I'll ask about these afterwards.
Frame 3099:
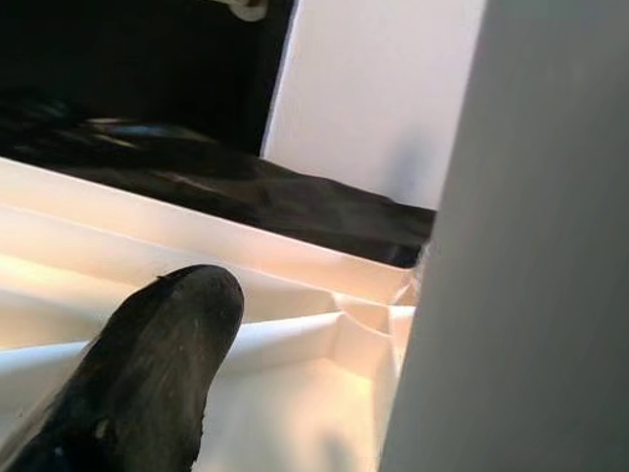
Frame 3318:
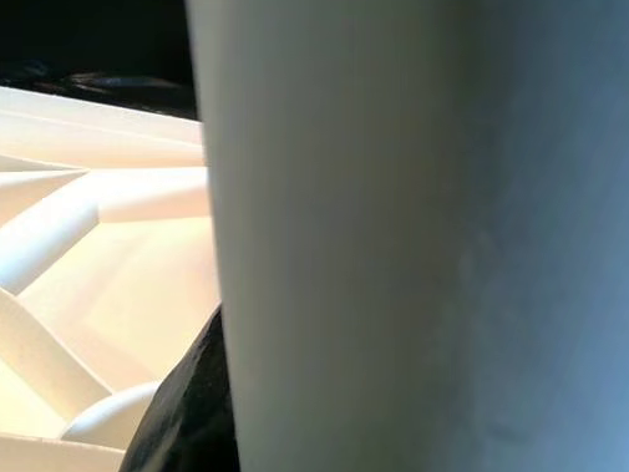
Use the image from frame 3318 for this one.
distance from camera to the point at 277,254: 6.1 centimeters
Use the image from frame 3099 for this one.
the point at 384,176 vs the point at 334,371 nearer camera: the point at 334,371
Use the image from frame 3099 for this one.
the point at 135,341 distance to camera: 6.8 centimeters
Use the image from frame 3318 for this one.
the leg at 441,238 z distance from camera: 5.2 centimeters
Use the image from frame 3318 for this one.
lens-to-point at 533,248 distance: 5.2 centimeters
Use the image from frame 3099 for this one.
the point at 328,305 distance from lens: 27.3 centimeters
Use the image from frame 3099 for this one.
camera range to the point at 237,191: 51.4 centimeters
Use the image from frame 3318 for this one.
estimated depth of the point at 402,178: 5.2 centimeters
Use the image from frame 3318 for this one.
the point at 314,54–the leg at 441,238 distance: 2.4 centimeters
